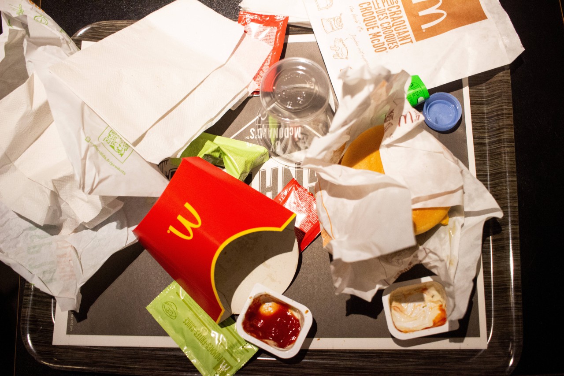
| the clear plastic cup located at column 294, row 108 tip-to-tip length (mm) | 87 |
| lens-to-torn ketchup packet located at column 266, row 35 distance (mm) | 337 |
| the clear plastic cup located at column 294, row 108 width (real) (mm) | 60 |
